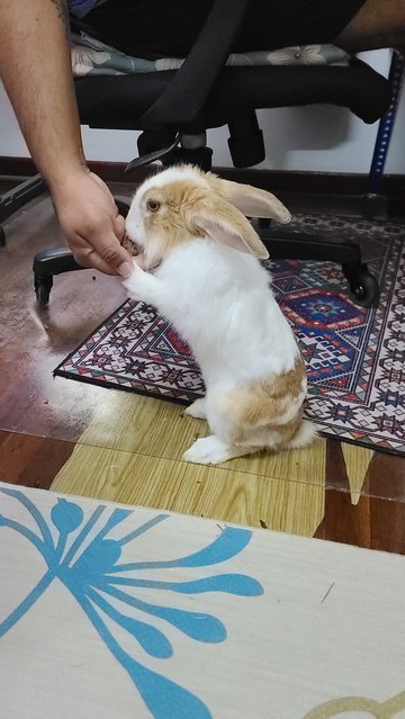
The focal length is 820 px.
[request] How long is the chair seat seen at [233, 93] from one end to the other (centimeters)?
[reply] 43.4 cm
[request] narrower than 7 cm, the rabbit seen at [221, 307]? Answer yes or no.
[reply] no
[request] How long is the rabbit seen at [221, 307], measured along its longest visible side (centimeters)?
[reply] 36.5 cm
[request] In this picture, how far from the camera is the chair seat seen at [233, 93] (centimeters)?
[reply] 113.0 cm
[request] Say the depth of the patterned cushion fabric seen at [127, 64]. In centimeters, please.
[reply] 119.4 cm
